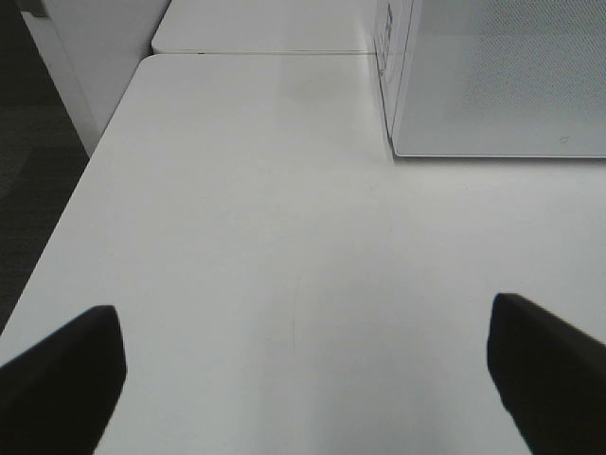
Query: Say the depth of point (167, 337). (in inches) Answer in JSON.
Result: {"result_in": 15.6}
Query: Does point (202, 246) fall at a range of less than 40 inches from the camera? Answer in JSON.
Result: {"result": true}
Query: Could you check which is nearer to the camera, point (160, 67) or point (547, 287)? Answer in JSON.
Result: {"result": "point (547, 287)"}
Query: Give the range difference of point (189, 139) relative to point (540, 105). (in inches) Answer in JSON.
Result: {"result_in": 4.2}
Query: Could you check if point (60, 109) is closer to the camera than 100 inches? Answer in JSON.
Result: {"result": true}
